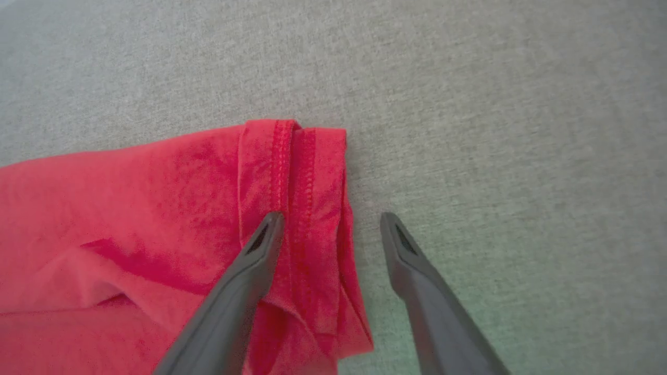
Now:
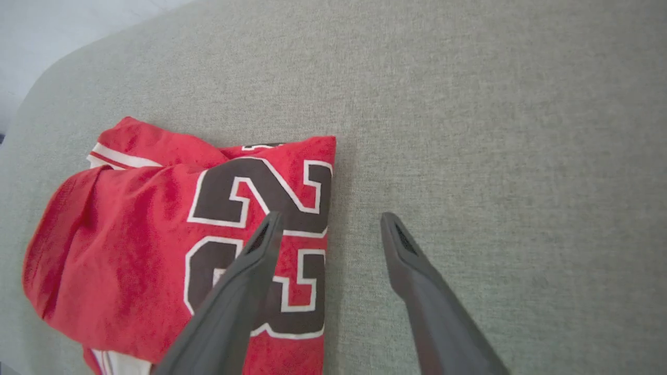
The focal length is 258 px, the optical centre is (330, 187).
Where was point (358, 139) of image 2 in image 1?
[151, 109]
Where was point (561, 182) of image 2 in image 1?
[353, 108]
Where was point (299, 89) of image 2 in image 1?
[93, 68]
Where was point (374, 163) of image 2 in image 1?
[167, 131]
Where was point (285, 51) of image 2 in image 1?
[83, 29]
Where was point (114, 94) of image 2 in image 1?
out of view
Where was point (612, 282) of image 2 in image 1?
[413, 203]
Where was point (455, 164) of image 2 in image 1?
[248, 113]
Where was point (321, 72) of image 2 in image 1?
[116, 43]
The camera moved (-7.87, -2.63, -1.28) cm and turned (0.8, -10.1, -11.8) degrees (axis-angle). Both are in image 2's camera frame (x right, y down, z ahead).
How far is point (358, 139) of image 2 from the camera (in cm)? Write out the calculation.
Match in image 1: (151, 109)
Lens distortion: small
Without the rotation = (151, 109) rotated by (-0.8, 10.1, 11.8) degrees = (229, 93)
Parallax in x = 229 - 358 = -129 px
Pixels from centre = 229 - 330 = -101 px
Depth = (focal length * move right - pixels from centre * move ahead) / parallax = (258 * (-7.87) - (-101) * (-1.28)) / (-129) = (-2030.46 - 129.28) / (-129) = -2159.74 / (-129) = 16.7 cm
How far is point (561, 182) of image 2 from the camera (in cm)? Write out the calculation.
Match in image 1: (353, 108)
Lens distortion: too large to triangulate
Depth by eye ~ 12.5 cm
